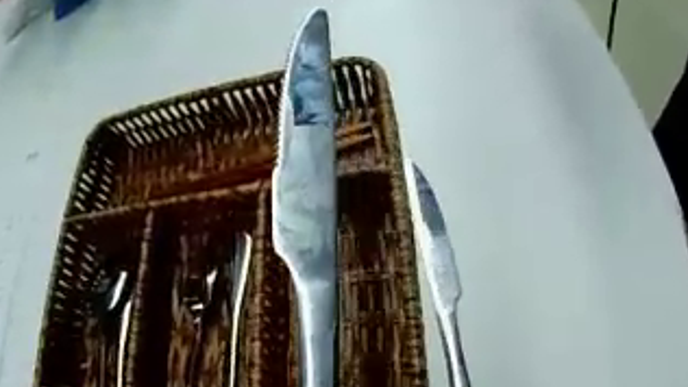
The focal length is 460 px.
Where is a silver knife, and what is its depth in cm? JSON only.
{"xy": [305, 168], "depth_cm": 13.7}
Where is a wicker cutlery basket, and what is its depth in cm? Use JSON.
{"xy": [175, 170], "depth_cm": 37.3}
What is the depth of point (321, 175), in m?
0.136
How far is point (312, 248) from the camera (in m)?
0.129
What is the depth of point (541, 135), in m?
0.295
